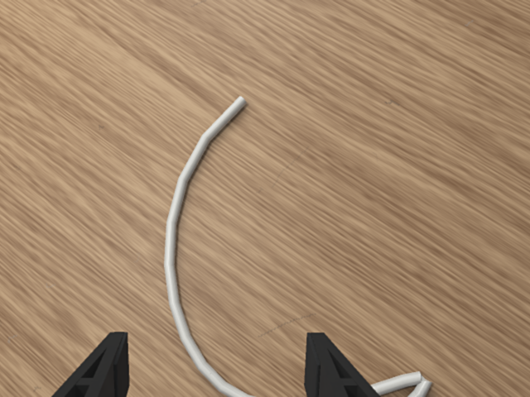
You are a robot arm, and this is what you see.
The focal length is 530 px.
In the plane perpendicular to the gripper's axis, the tool must move to align with the spot at [368, 183] by 7.3 centimetres to the right and 1.5 centimetres up.
